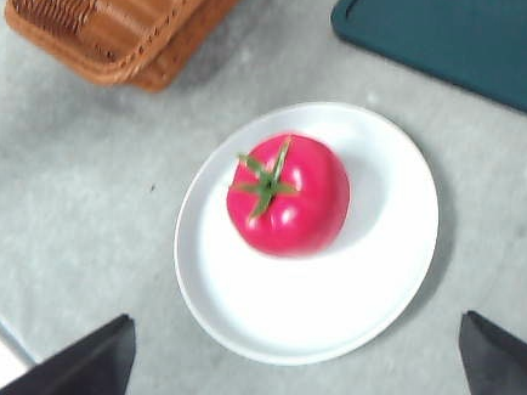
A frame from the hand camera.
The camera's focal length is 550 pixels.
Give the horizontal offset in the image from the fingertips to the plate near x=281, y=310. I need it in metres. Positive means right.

-0.011

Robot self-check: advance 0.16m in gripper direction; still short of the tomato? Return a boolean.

true

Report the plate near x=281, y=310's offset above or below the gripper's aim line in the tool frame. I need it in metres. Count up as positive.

-0.129

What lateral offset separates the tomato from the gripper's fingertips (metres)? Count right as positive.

-0.005

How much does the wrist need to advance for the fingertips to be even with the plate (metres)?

0.208

